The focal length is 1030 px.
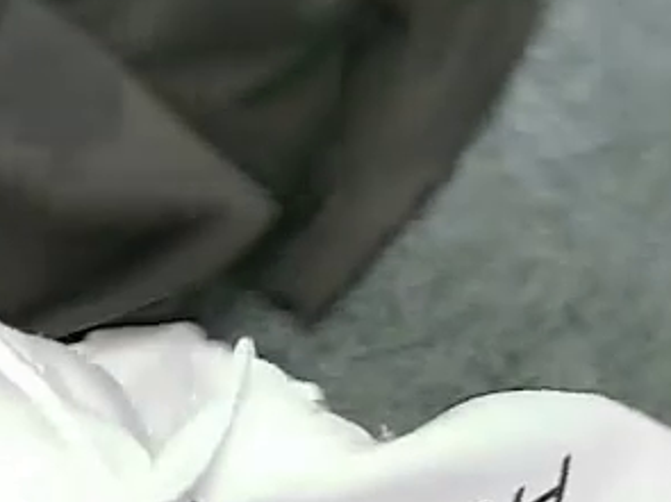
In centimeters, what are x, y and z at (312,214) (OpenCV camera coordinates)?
(-0.6, -0.9, 25.3)

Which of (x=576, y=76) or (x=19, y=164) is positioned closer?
(x=19, y=164)

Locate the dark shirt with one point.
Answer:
[219,69]

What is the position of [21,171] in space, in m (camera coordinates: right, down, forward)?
(-0.059, -0.015, 0.191)

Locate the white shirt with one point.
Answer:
(153,480)

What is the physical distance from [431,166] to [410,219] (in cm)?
1.3

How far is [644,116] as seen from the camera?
272 millimetres

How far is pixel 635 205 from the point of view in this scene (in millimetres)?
274

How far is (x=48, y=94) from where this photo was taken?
0.182 m

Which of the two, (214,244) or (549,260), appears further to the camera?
(549,260)

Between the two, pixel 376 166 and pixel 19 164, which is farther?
pixel 376 166

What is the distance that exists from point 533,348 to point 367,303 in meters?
0.045

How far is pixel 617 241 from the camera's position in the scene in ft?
0.899

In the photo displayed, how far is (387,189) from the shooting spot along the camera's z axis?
25.7 cm

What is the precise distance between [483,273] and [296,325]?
4.8cm

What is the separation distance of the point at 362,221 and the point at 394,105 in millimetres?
28

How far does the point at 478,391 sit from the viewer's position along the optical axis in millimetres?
268

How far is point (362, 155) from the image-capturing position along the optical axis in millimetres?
254

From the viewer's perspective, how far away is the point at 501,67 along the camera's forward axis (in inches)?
10.25
